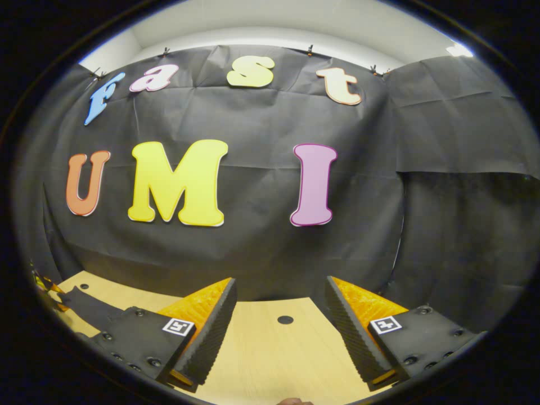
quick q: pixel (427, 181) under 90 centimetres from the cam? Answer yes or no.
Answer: yes
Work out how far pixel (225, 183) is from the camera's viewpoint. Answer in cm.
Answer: 55.5 centimetres
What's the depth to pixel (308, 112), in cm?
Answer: 62.0 centimetres
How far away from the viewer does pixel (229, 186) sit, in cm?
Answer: 55.8 centimetres
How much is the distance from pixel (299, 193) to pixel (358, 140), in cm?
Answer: 36.9 centimetres
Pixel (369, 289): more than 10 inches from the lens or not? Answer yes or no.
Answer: yes
